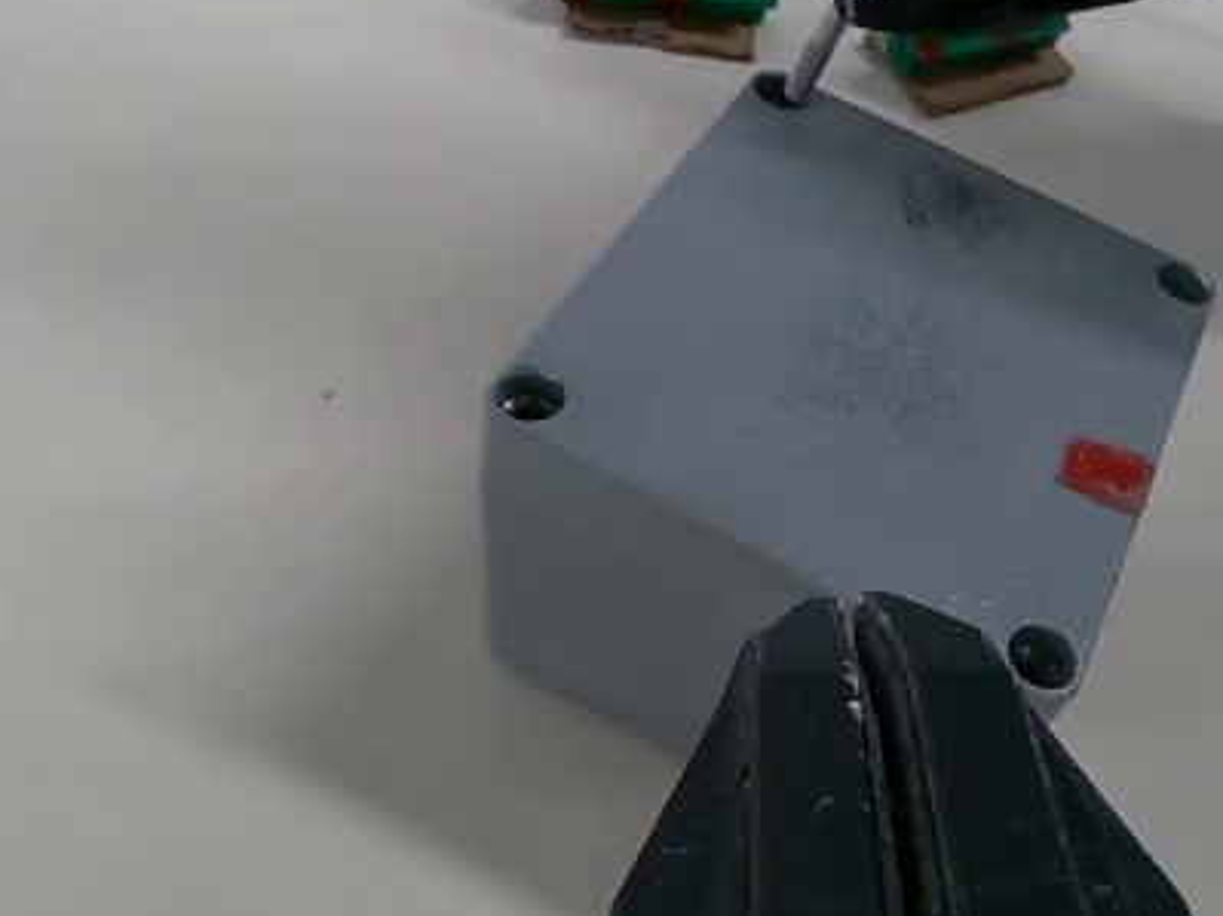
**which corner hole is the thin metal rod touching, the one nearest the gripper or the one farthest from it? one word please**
farthest

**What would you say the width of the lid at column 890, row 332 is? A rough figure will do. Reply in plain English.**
It's about 71 millimetres across.

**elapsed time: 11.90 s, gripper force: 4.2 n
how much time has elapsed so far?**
11.90 s

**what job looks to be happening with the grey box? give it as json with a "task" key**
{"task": "working on a corner screw hole of the box with a thin metal tool"}

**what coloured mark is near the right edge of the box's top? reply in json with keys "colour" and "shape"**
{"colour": "red", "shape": "rough rectangle"}

